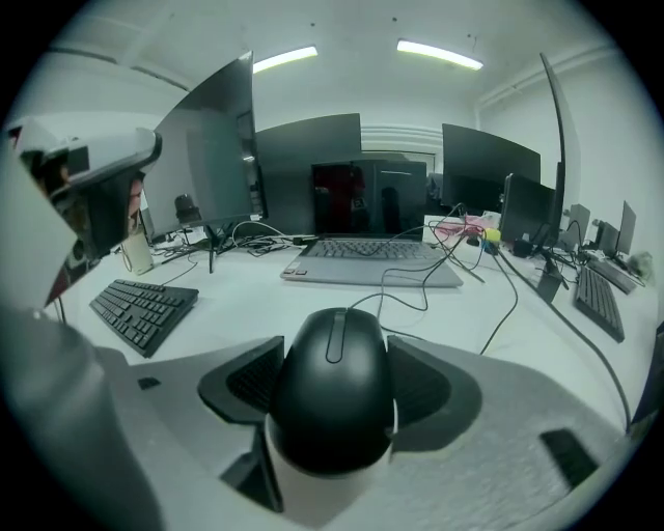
- please estimate depth for the mouse at (332, 390)
1: 11.8cm 2: 5.9cm
- 2
- Pick the nearer of the surface at (297, 302) and the surface at (469, 253).
1: the surface at (297, 302) 2: the surface at (469, 253)
- 1
- How far is it from the surface at (289, 140) over to the surface at (412, 226)?
1: 35.7cm 2: 99.4cm 3: 21.4cm 4: 59.5cm
- 4
- Is the separation between the surface at (354, 169) and the camera under 48cm?
1: Yes 2: No
- 1
- Give me the range from the camera to the surface at (293, 169).
1: 23.8cm 2: 42.7cm 3: 13.3cm
- 2
- is the surface at (289, 140) closer than 32cm to the camera
1: No 2: Yes
- 1
- Find the depth of the surface at (412, 226).
1: 22.4cm 2: 40.1cm 3: 7.0cm 4: 12.5cm
- 2
- Say the depth of the surface at (333, 252).
1: 18.6cm 2: 35.7cm
- 2
